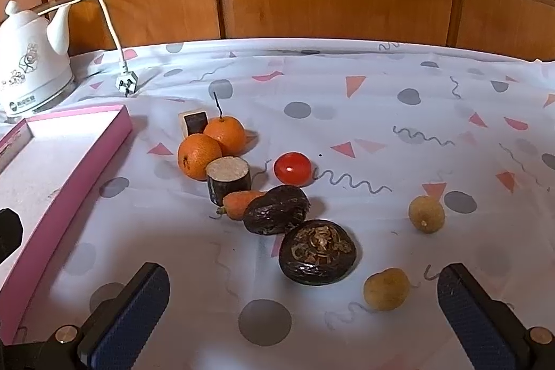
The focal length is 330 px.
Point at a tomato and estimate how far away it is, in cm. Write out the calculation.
Pixel: (292, 167)
Edges: (274, 169), (312, 169)
Apparent size = 312 - 274 = 38 px
Real size ~ 3.1 cm
Depth = focal length * real size / apparent size = 330 * 3.1 / 38 = 26.9 cm
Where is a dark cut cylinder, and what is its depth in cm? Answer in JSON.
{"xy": [229, 178], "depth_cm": 24.1}
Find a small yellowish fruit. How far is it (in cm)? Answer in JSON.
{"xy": [385, 289], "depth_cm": 17.4}
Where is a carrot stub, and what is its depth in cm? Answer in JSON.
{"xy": [242, 203], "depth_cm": 23.0}
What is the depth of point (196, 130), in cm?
30.4
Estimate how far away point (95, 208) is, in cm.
23.8
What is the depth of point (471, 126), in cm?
35.1
